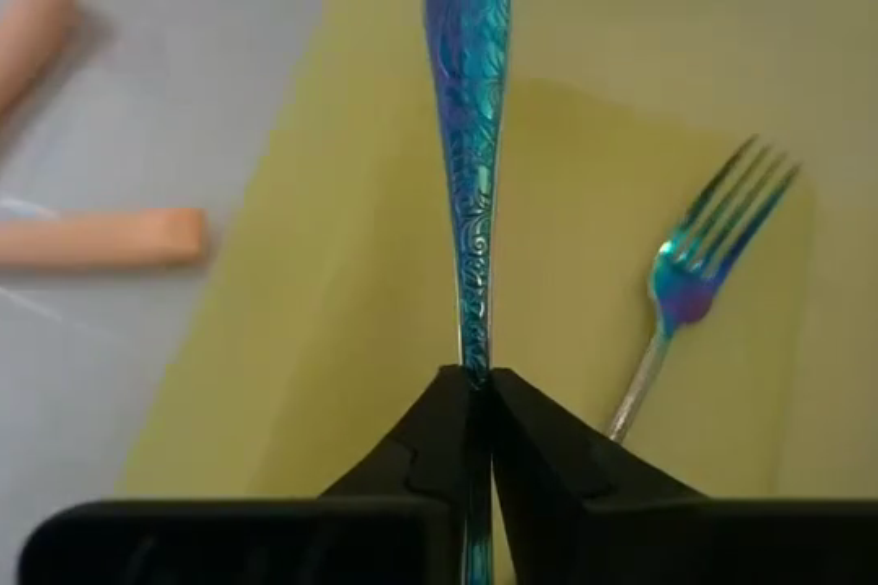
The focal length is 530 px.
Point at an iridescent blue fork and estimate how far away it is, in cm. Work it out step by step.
Position in the image: (698, 254)
Edge pixels: (652, 267), (709, 304)
Size in the image = √((709 − 652)² + (304 − 267)²) = 68 px
Real size ≈ 2.3 cm
Depth = focal length × real size / size in the image = 530 × 2.3 / 68 = 17.9 cm
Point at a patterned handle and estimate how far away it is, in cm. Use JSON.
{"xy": [651, 359], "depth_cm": 17.6}
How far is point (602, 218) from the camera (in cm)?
18.8
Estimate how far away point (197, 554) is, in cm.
3.5
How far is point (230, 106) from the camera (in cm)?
19.4
